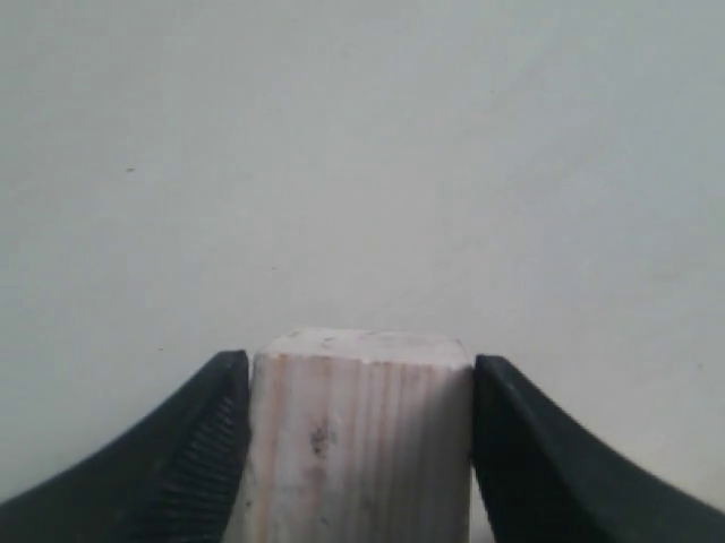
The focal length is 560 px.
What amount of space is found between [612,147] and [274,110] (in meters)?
0.12

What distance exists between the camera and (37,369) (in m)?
0.22

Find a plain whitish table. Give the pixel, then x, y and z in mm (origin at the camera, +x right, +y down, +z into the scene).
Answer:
(363, 147), at (1, -35, 195)

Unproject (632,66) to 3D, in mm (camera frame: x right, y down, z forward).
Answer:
(86, -57, 178)

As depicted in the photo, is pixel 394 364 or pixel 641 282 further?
pixel 641 282

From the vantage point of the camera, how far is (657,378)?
0.577ft

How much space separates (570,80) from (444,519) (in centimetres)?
13.8

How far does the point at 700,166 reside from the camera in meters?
0.17

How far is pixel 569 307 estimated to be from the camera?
18.1 cm

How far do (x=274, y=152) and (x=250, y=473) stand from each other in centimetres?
11.8

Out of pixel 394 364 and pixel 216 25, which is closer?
pixel 394 364

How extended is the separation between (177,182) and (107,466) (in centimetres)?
14.9

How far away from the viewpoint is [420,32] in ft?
0.63

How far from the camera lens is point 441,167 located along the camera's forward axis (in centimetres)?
19.0

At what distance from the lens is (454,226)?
0.19m

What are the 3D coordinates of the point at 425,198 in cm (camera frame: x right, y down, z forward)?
(2.2, -1.6, 19.1)

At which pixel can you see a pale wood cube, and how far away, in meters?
(360, 451), 0.115 meters

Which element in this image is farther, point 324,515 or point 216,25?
point 216,25

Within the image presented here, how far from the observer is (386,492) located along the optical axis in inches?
4.51
